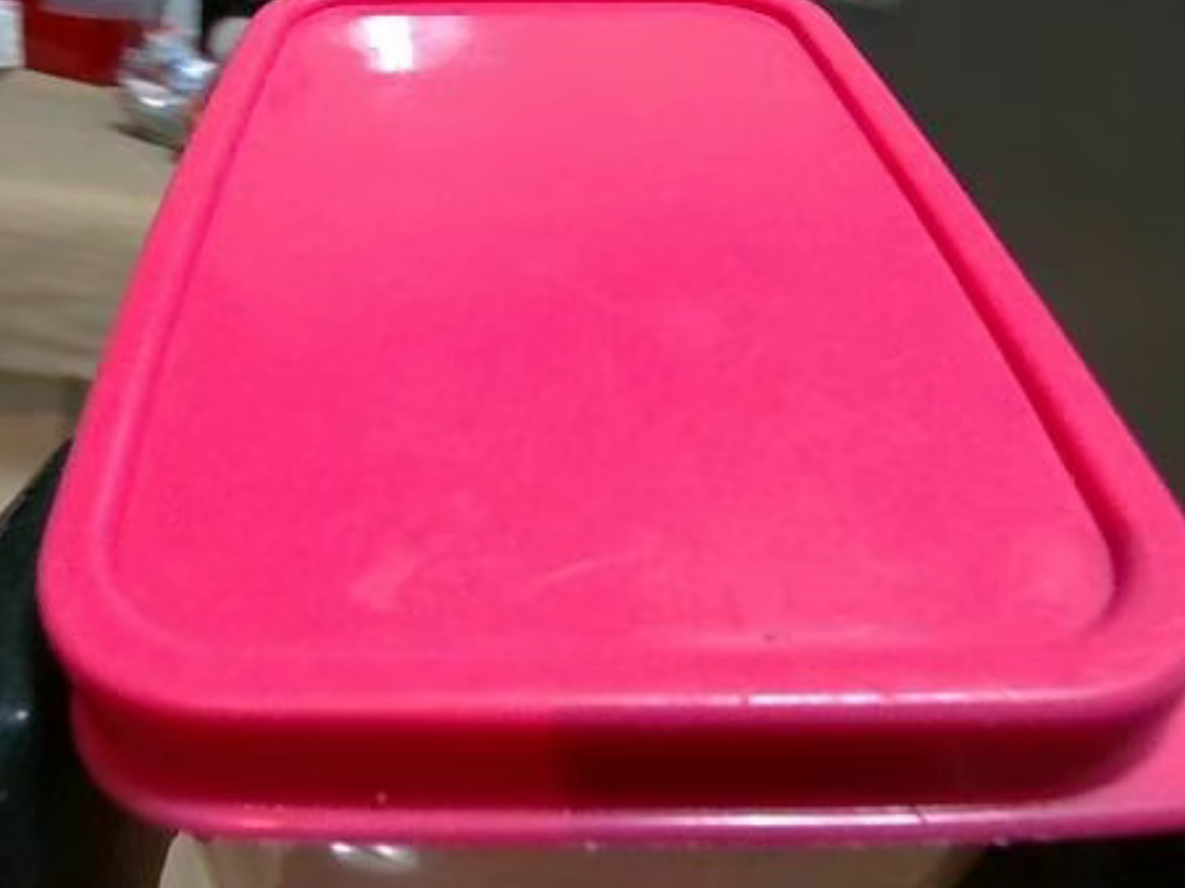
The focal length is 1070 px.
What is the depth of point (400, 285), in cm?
7.0
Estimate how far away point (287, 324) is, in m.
0.068
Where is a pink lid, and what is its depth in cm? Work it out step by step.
Location: (613, 374)
Opposite edges: (88, 409), (1112, 409)
Size in pixels = 1112 − 88 = 1024 px
Physical size ≈ 5.9 cm
Depth = focal length × physical size ÷ size in pixels = 1070 × 5.9 ÷ 1024 = 6.2 cm
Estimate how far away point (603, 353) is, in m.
0.067
